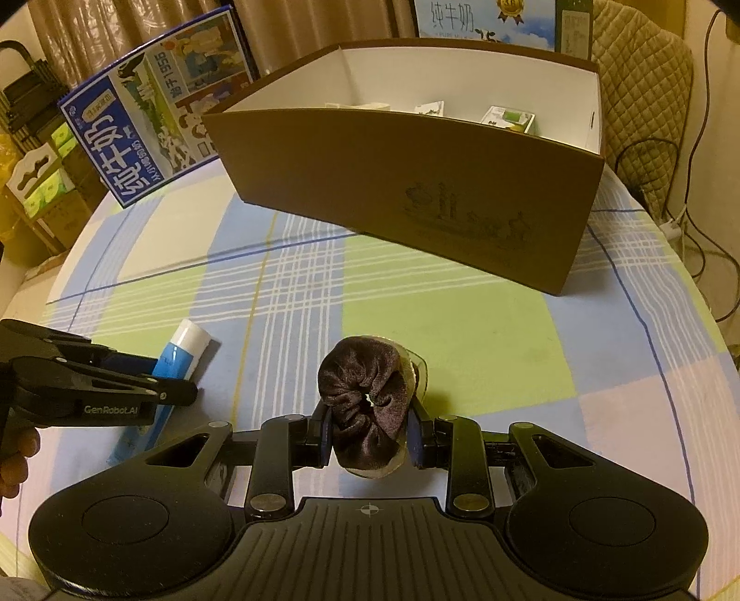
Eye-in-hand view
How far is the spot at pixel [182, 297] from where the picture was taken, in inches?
The depth is 11.9 in.
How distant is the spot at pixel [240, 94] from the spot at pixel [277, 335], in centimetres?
Around 26.8 cm, point to point.
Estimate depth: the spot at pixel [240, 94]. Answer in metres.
Somewhere near 0.296 m.
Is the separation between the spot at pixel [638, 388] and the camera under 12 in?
Yes
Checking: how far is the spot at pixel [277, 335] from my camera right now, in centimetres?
About 25.5 cm.
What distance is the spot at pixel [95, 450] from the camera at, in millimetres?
Roughly 220 mm.
